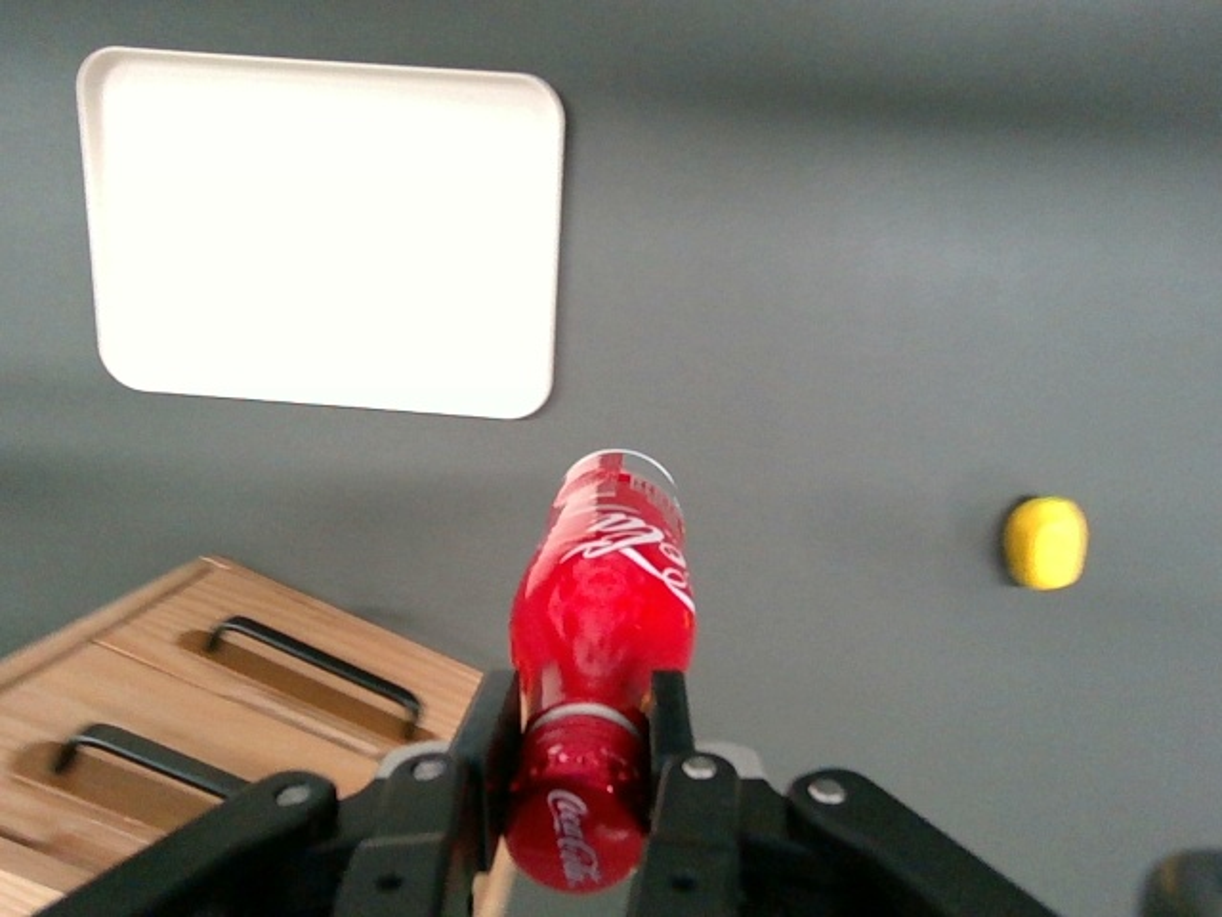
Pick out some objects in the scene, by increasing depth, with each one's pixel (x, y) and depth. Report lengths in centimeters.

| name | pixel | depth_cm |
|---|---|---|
| wooden drawer box | [220, 663] | 52.6 |
| white rectangular tray | [272, 230] | 59.2 |
| yellow foam object | [1045, 539] | 59.3 |

